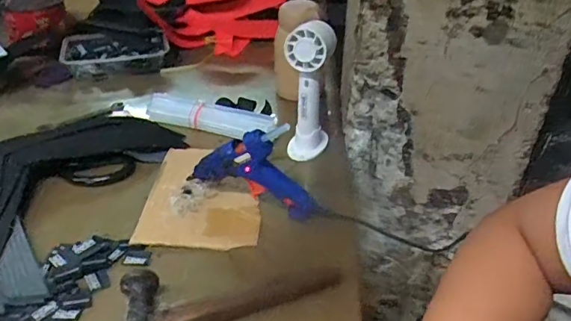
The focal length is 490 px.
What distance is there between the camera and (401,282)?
70.7 centimetres

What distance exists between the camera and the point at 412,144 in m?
0.565

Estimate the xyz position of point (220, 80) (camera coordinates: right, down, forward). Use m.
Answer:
(-0.111, -0.136, 0.841)

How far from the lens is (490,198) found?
61.2 cm

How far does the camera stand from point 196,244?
0.499 metres

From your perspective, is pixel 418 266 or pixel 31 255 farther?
pixel 418 266

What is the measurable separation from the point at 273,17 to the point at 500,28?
0.447 metres

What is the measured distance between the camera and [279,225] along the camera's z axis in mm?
515

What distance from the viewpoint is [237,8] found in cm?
89.4

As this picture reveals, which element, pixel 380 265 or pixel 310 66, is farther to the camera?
pixel 380 265

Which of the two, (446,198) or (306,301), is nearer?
(306,301)

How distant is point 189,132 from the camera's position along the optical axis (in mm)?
670

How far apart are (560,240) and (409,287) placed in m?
0.406

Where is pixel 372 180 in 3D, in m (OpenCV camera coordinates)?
(0.116, 0.026, 0.653)

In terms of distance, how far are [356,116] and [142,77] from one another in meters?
0.381

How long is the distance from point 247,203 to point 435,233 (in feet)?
0.869

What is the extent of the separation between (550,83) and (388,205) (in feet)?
0.765

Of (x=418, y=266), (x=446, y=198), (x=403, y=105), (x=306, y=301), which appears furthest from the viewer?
(x=418, y=266)

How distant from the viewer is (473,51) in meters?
0.495

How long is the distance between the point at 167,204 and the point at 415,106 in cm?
29.3

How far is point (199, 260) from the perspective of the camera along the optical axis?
48.7 centimetres

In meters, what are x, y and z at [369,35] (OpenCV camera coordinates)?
(0.087, -0.130, 0.508)

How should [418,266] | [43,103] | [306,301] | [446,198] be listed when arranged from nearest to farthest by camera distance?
[306,301] < [446,198] < [418,266] < [43,103]
